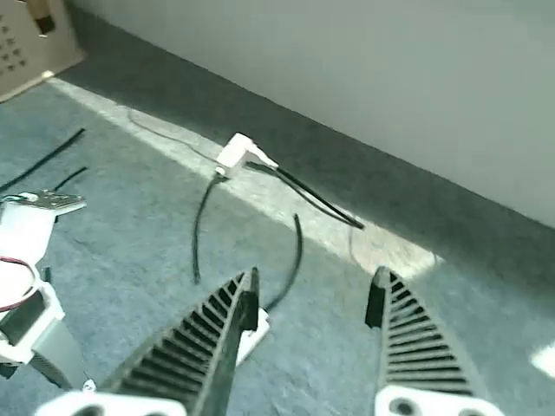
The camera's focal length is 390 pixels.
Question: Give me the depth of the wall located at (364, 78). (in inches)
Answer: 17.0 inches

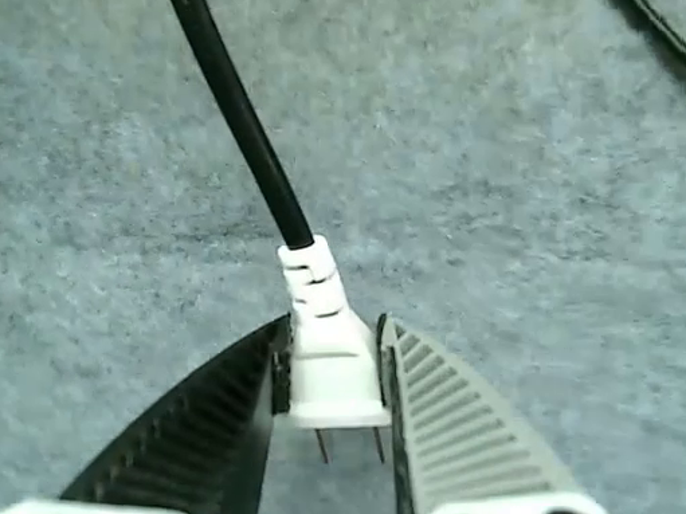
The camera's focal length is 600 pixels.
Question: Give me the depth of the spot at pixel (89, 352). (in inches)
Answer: 6.9 inches

